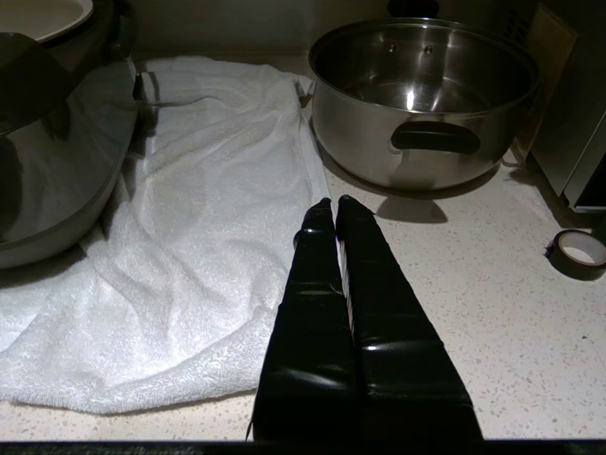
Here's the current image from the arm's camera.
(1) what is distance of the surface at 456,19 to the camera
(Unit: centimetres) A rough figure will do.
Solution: about 64 cm
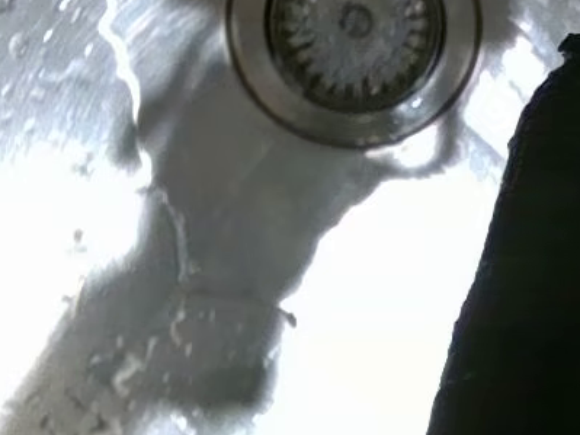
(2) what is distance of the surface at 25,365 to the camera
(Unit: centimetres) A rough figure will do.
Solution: about 49 cm
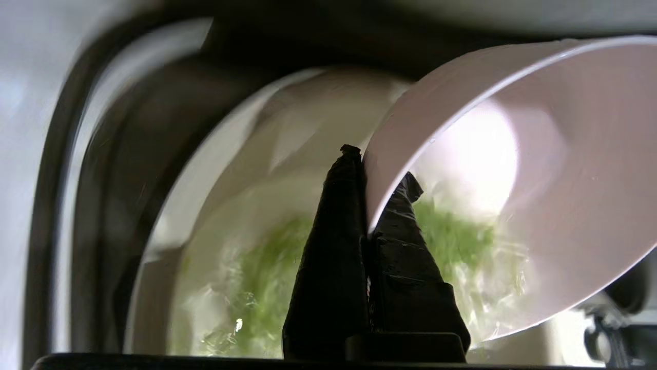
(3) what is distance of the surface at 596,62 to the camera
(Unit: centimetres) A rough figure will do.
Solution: about 12 cm
